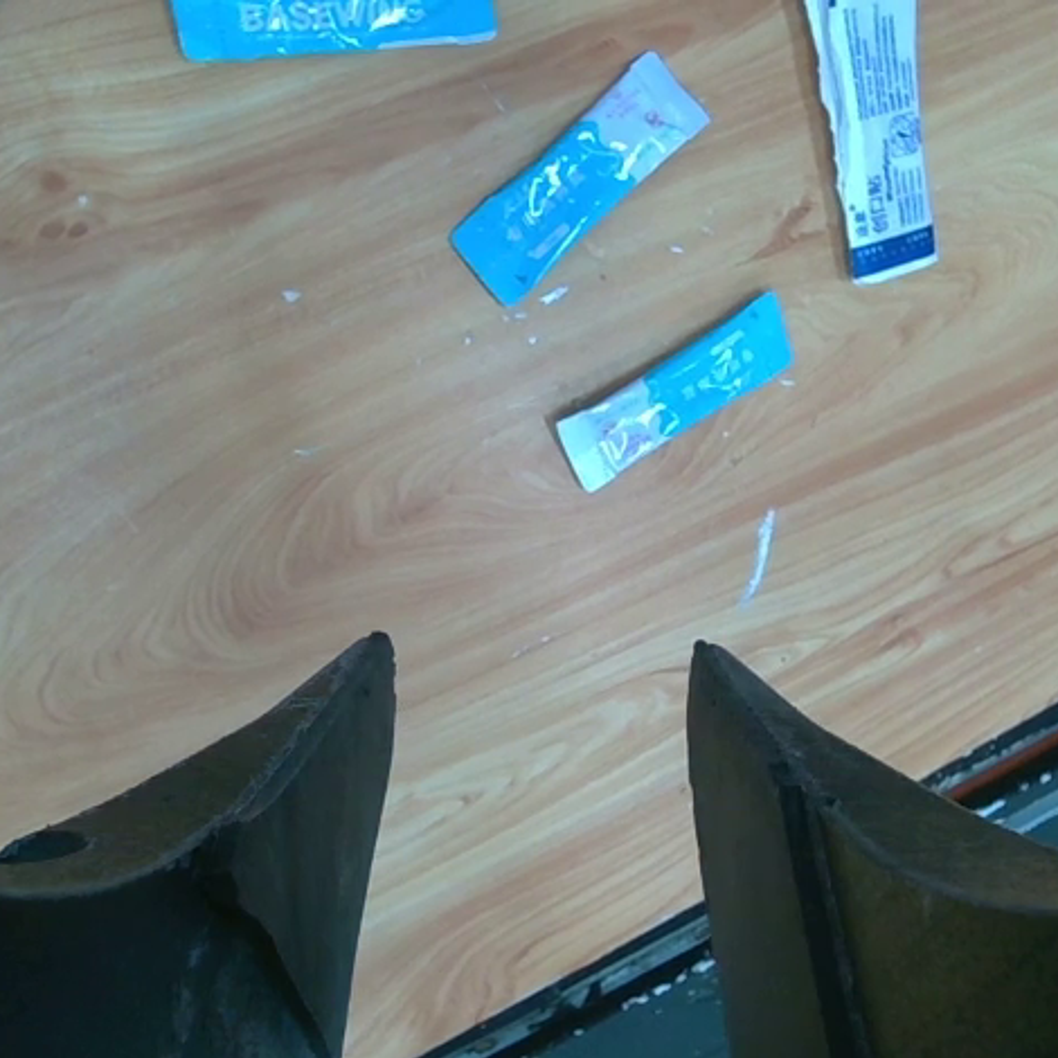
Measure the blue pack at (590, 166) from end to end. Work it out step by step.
Real size ≈ 7.5 cm
Edge pixels: (477, 275), (678, 84)
Size in the image = √((678 − 477)² + (275 − 84)²) = 277 px
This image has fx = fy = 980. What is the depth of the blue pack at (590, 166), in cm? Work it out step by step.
Depth = focal length × real size / size in the image = 980 × 7.5 / 277 = 26.5 cm
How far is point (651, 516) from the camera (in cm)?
29.5
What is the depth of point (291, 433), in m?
0.256
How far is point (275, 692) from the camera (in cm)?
27.3
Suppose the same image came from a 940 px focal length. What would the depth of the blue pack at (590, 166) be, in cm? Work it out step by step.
Depth = focal length × real size / size in the image = 940 × 7.5 / 277 = 25.5 cm
